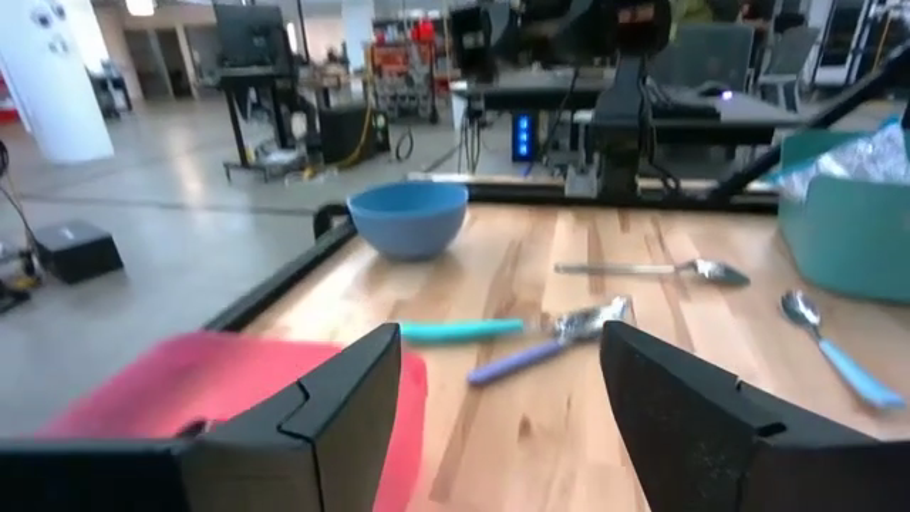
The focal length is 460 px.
- offset from gripper axis to the blue handle at (504, 367): right by 0.024 m, down by 0.148 m
- sideways move to the metal spoon at (801, 312): right by 0.296 m
- the metal spoon at (801, 312) offset from the gripper tips along pointing direction: 0.273 m
- the blue handle at (504, 367) offset from the gripper tips along pointing direction: 0.216 m
